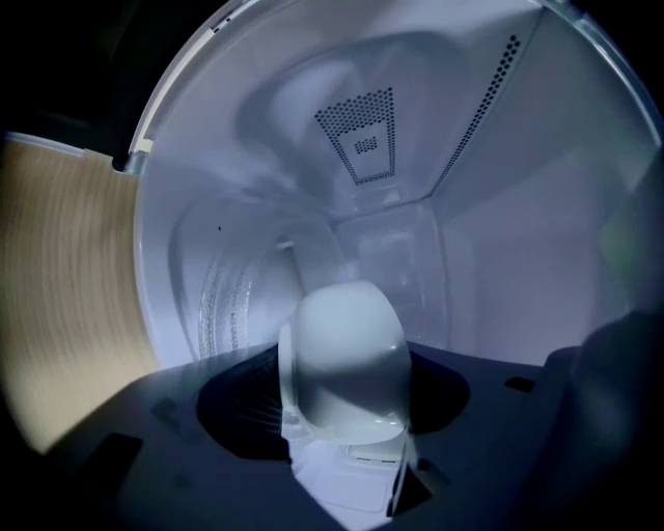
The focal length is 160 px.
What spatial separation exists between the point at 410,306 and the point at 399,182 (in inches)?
7.90

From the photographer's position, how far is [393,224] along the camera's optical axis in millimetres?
255

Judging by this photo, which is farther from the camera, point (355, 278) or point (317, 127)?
point (355, 278)

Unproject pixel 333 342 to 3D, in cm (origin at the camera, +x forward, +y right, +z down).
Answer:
(7.1, -0.1, 3.8)

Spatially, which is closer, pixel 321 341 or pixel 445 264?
pixel 321 341

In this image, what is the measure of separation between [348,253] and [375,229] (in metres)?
0.065

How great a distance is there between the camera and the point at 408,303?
0.254 metres

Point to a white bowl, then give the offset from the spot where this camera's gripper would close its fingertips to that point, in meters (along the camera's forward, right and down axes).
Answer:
(348, 343), offset (-0.040, -0.002, -0.015)

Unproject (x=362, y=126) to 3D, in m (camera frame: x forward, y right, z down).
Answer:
(0.096, 0.021, -0.106)

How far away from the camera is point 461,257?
0.592 feet

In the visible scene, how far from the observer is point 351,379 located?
6.4 cm

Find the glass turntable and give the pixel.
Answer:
(233, 296)

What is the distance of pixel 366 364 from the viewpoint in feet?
0.217

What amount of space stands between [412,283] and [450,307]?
0.246 ft

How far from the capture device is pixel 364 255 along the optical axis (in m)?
0.278

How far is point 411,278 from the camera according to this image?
0.822ft

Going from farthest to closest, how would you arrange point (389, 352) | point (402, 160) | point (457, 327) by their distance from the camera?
point (457, 327) → point (402, 160) → point (389, 352)

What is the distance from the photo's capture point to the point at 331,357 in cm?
6.9

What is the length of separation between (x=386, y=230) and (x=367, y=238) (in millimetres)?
35
